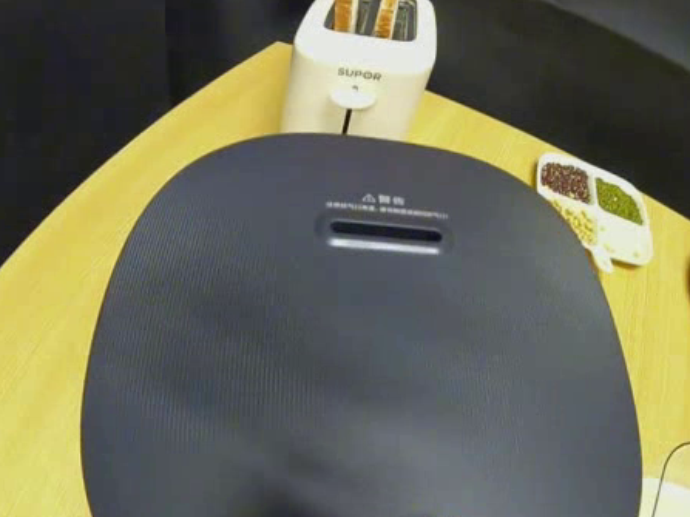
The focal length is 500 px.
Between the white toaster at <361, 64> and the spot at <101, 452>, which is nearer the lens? Pretty sure it's the spot at <101, 452>.
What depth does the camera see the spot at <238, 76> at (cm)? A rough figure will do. It's 55 centimeters away.
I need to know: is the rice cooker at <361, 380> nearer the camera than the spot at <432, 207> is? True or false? true
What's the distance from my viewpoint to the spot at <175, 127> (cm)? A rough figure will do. Roughly 49 centimeters.
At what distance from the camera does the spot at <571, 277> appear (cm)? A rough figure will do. The depth is 19 centimeters.
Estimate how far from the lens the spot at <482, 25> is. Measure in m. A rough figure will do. Estimated at 0.56 meters.
